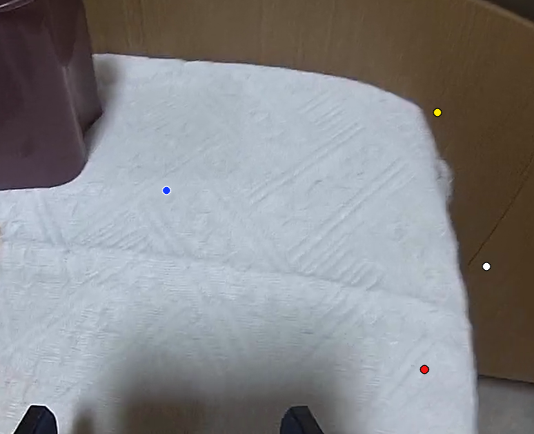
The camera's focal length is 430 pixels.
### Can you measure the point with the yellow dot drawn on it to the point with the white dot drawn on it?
Roughly 199 mm

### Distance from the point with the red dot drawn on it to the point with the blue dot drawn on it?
Roughly 149 mm

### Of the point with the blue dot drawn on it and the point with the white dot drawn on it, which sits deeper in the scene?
The point with the white dot drawn on it

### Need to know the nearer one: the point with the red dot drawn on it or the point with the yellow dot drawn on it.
The point with the red dot drawn on it

